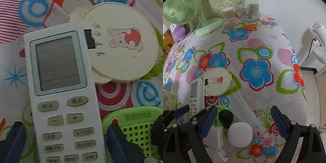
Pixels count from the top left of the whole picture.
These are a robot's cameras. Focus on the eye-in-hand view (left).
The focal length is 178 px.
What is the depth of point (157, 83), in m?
0.142
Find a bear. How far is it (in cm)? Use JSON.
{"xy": [120, 43], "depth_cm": 13.9}
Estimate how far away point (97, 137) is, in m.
0.104
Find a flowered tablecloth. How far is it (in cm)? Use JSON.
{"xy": [4, 22], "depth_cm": 14.5}
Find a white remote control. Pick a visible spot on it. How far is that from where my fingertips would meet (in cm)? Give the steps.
Where the fingertips would meet: at (64, 126), depth ≈ 13.1 cm
White remote control: at (62, 108), depth ≈ 11.1 cm
Forward = object depth − fingertip depth = 11.1 − 13.1 = -2.0 cm
Right of the fingertips ≈ -0.1 cm
Down from the fingertips ≈ -1.6 cm
Total distance = √(forward² + right² + down²) = √((-2.0)² + (-0.1)² + (-1.6)²) = 2.6 cm
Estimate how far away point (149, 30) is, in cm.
14.4
